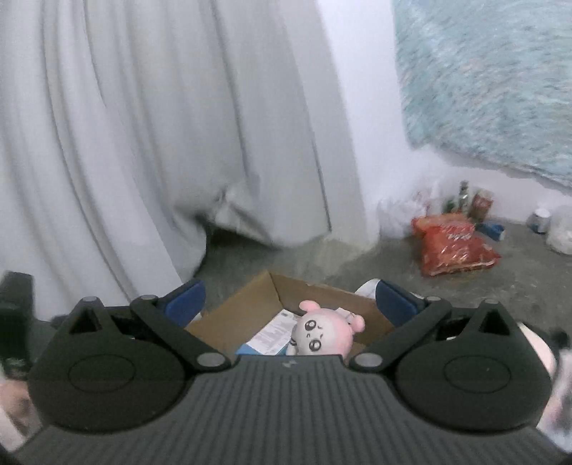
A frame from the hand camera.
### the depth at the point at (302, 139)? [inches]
Maybe 53.8 in.

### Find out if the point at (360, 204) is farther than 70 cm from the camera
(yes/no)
yes

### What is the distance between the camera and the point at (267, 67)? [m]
Depth: 1.151 m.

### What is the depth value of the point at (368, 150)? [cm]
Maybe 126.1 cm.

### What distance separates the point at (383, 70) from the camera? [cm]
121.8 cm from the camera.

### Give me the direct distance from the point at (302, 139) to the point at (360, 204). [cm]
45.0 cm

